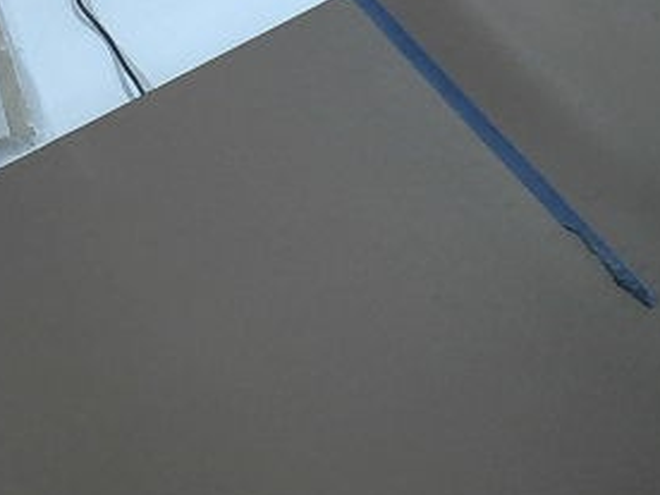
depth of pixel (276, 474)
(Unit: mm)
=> 505 millimetres.
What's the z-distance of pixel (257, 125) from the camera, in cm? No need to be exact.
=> 62 centimetres.
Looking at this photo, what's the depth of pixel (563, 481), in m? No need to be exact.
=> 0.50 metres.
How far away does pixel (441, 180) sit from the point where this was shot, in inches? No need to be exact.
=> 23 inches.
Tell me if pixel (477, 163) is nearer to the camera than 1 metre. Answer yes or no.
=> Yes.
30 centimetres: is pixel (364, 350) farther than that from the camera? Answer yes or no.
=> Yes.
